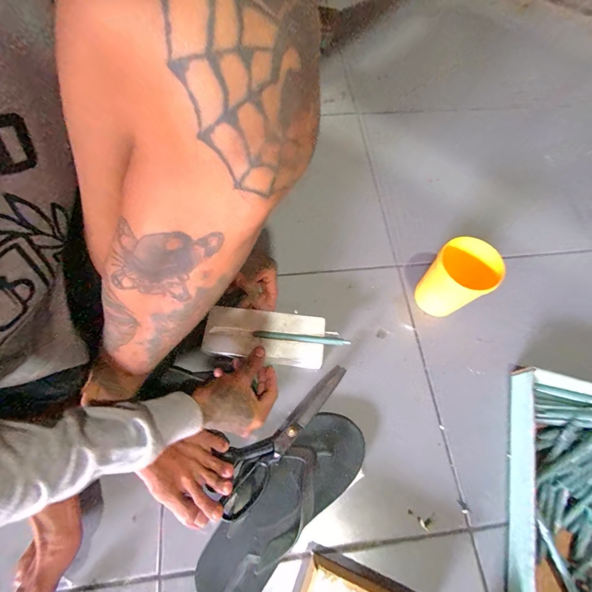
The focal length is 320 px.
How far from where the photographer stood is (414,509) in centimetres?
43.4

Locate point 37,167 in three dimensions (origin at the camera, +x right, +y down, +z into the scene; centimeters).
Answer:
(-17.8, -8.8, 22.3)

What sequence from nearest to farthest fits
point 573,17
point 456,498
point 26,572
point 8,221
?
point 8,221 < point 26,572 < point 456,498 < point 573,17

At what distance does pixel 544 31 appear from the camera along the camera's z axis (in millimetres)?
894

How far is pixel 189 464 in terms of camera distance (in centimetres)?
41.4

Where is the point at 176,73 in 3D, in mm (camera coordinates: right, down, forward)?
(-45, -83, 121)

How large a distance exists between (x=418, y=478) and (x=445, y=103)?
0.965 m

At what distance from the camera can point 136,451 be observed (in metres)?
0.315

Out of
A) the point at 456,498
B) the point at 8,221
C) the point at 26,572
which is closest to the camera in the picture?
the point at 8,221

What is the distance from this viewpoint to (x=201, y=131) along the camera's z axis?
0.135 meters

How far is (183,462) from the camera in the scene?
1.348ft

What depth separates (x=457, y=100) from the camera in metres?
0.905

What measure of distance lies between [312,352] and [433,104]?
854mm

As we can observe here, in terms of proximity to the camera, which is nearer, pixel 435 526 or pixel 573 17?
pixel 435 526

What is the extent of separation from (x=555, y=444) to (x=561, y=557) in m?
0.131

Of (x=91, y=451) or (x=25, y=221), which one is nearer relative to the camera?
(x=25, y=221)

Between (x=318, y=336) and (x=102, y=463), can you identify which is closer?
(x=102, y=463)

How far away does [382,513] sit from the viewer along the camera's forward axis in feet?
1.429

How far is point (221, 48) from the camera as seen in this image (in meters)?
0.117

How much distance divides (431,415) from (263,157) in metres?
0.476

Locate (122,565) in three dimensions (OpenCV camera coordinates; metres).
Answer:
(-0.212, 0.328, 0.395)

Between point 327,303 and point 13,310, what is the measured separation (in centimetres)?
41.3

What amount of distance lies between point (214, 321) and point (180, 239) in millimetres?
306
